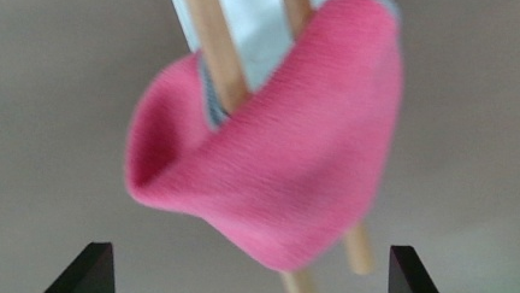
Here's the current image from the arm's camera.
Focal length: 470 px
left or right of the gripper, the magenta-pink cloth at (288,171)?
Pretty sure it's right.

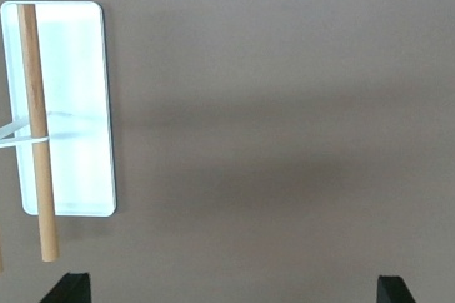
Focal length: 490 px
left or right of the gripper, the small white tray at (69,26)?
Pretty sure it's left.

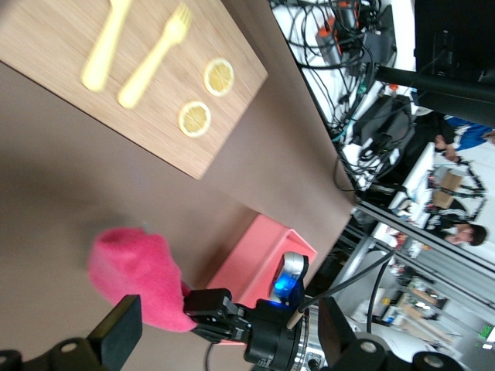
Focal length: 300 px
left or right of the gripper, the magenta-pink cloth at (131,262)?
Pretty sure it's left.

